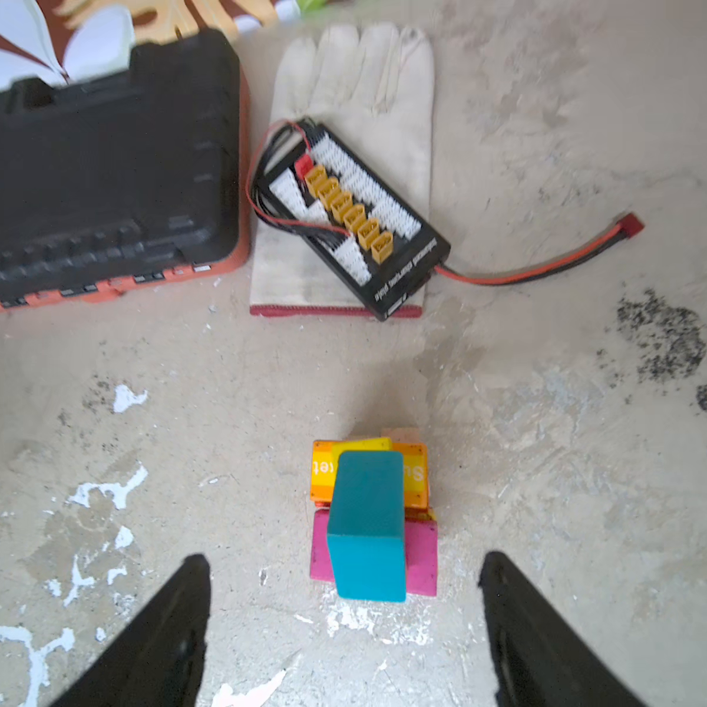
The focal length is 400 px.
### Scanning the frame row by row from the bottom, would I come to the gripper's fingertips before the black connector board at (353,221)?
Yes.

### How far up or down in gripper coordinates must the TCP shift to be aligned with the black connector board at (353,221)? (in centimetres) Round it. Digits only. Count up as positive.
4

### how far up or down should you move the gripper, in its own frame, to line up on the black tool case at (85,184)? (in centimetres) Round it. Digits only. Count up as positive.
6

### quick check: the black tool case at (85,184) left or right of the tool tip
left

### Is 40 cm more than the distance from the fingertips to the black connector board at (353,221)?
Yes.

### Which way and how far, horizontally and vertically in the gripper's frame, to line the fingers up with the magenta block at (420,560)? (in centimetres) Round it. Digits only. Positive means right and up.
(4, -8)

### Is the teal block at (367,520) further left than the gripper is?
No.

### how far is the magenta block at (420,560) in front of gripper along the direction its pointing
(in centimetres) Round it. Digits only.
6

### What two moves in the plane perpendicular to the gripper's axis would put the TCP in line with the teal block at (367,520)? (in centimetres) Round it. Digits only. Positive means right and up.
(1, -4)

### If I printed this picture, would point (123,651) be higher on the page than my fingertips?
No.

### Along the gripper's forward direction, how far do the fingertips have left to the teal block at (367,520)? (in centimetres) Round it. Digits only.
5

